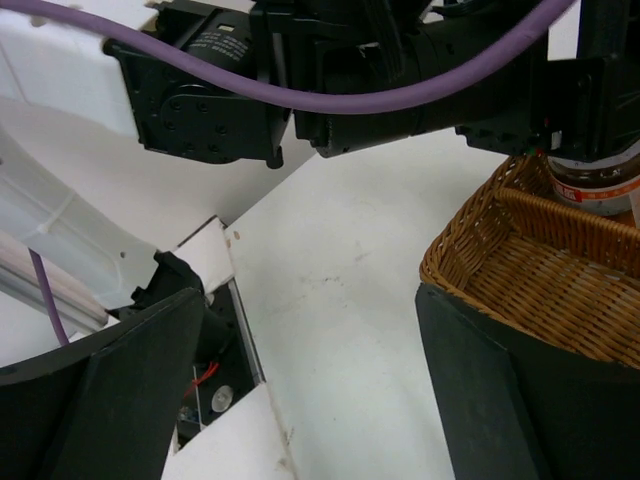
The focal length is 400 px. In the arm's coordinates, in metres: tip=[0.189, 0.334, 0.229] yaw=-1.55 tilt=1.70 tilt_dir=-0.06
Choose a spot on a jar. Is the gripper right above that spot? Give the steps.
Jar: at (603, 187)
Going straight down, the gripper lands at: (474, 466)
Gap right in the picture ≈ 0.148 m
Gap up in the picture ≈ 0.119 m
Picture right, in the arm's axes = (cos(yaw), sin(yaw)) = (cos(-1.55), sin(-1.55)) = (0.021, -1.000)
Picture up, in the arm's axes = (-sin(yaw), cos(yaw)) = (1.000, 0.021)
Move = gap right * picture right + gap up * picture up = 0.148 * (0.021, -1.000) + 0.119 * (1.000, 0.021) = (0.122, -0.146) m
New position = tip + move = (0.189, 0.334) + (0.122, -0.146) = (0.311, 0.188) m
Length of the move = sqrt(0.122^2 + (-0.146)^2) = 0.190 m
Lined up (within 0.02 m)? 0.190 >= 0.02, so no
